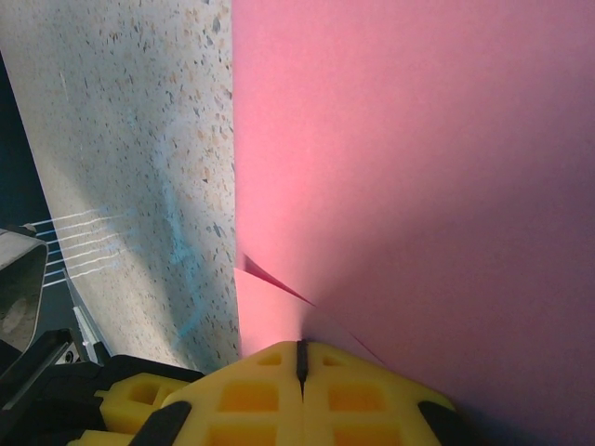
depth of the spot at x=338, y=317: 8.1 cm
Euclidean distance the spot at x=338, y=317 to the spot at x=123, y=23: 12.8 cm
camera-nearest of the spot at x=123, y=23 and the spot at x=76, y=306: the spot at x=123, y=23
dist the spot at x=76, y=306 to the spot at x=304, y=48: 70.0 cm
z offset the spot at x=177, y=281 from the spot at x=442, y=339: 10.2 cm
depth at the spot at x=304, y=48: 6.7 cm
